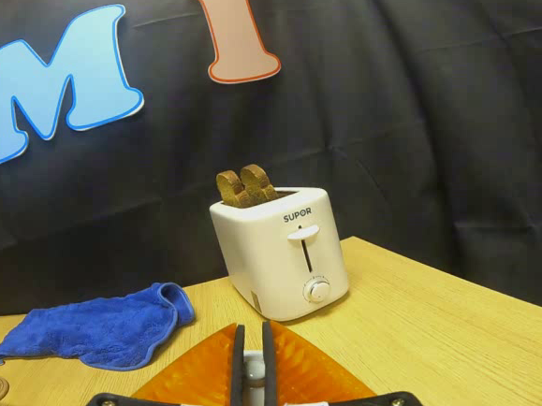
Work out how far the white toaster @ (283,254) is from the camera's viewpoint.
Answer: about 31.0 centimeters
